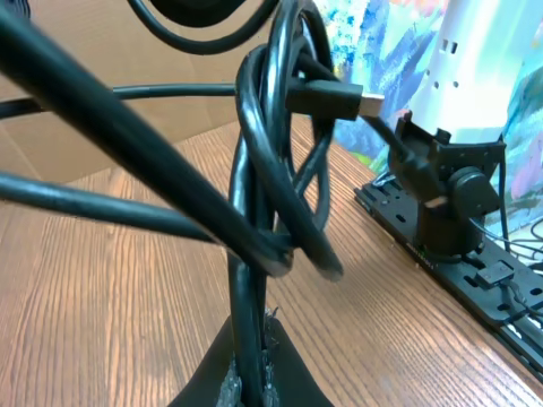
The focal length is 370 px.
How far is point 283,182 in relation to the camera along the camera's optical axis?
0.239 ft

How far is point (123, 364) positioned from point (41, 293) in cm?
21.6

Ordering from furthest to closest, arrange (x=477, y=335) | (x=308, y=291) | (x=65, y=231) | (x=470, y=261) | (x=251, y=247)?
(x=65, y=231), (x=308, y=291), (x=470, y=261), (x=477, y=335), (x=251, y=247)

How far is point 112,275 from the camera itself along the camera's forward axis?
51.9cm

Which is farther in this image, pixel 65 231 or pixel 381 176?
pixel 65 231

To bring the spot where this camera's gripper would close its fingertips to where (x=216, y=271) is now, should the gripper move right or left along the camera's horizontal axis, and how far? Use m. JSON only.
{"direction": "left", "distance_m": 0.068}

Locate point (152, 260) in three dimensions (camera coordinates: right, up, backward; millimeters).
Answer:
(-173, -82, -526)

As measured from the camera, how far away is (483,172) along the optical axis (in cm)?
31.3

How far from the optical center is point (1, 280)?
1.841 feet

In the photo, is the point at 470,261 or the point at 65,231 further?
the point at 65,231

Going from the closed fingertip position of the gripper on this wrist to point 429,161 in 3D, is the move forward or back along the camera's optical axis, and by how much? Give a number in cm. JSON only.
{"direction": "forward", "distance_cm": 21.9}

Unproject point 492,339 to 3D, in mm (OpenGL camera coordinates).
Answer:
(203, -125, -342)

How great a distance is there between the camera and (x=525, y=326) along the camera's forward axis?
0.33m

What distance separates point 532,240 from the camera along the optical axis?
135.3cm

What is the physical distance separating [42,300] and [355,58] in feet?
2.63

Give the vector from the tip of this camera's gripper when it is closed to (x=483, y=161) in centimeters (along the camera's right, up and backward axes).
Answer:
(18.0, 6.9, -21.5)

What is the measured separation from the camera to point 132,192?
68.9 centimetres

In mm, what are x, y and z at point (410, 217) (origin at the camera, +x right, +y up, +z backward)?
(166, -17, -446)

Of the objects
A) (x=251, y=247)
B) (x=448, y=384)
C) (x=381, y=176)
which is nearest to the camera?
(x=251, y=247)

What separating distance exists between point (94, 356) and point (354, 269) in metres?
0.32

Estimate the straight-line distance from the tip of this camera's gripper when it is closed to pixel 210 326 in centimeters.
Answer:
34.5

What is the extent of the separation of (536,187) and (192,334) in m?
1.49

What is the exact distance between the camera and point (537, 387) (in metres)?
0.30

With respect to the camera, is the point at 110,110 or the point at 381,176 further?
the point at 381,176

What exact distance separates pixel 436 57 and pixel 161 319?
1.298ft

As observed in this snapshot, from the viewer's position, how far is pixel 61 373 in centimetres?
40.6

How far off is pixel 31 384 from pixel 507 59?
559mm
